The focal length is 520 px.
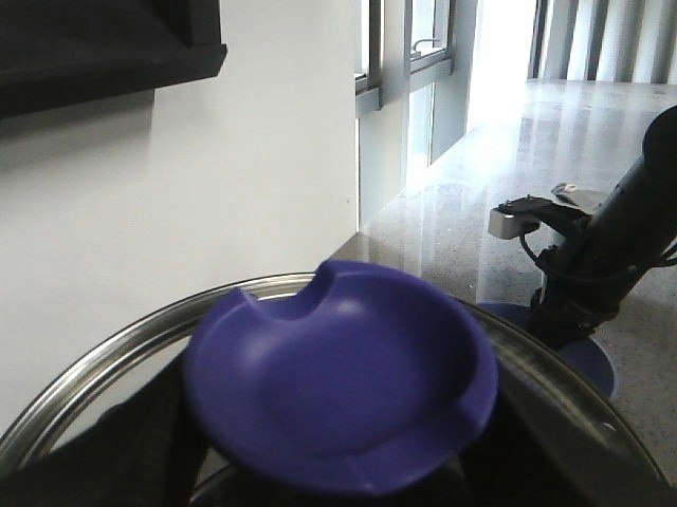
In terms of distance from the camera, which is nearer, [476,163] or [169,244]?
[169,244]

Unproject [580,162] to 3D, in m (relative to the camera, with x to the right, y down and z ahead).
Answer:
(0.525, -0.153, 1.146)

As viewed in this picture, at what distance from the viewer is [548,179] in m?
1.050

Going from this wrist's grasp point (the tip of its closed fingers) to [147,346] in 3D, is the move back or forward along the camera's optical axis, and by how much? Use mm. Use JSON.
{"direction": "forward", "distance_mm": 51}

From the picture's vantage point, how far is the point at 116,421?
0.254 feet

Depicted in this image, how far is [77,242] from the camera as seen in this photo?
1.241 feet

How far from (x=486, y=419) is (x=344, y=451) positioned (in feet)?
0.089

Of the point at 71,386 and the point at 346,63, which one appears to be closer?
the point at 71,386

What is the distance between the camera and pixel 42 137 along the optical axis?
1.123 feet

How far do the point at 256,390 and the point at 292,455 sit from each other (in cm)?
1.6

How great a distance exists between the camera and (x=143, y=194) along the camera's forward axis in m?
0.427

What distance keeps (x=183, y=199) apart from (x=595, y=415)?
0.395 metres

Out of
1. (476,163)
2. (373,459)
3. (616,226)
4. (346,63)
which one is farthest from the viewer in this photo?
(476,163)

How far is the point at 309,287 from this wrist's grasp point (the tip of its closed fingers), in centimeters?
2.4

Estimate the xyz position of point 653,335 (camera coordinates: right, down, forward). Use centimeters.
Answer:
(34.7, 11.4, 58.2)

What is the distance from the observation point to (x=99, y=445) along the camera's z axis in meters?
0.071

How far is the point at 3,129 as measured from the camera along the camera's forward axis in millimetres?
319

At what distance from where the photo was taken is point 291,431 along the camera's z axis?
0.100 meters

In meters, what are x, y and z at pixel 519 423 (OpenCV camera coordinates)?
(0.028, 0.030, 0.083)

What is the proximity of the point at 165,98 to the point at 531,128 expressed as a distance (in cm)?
121.4

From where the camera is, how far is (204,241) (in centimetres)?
50.5

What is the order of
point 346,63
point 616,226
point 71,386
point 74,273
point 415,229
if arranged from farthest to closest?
point 415,229
point 346,63
point 616,226
point 74,273
point 71,386

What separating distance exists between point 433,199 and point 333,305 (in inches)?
33.85

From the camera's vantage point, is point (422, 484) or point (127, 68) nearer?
point (422, 484)

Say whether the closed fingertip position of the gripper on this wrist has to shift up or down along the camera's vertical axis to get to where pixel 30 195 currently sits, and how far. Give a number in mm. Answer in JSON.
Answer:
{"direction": "up", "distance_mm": 57}

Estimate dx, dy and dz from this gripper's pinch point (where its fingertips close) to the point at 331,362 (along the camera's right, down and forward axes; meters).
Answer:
(-0.001, -0.004, -0.002)
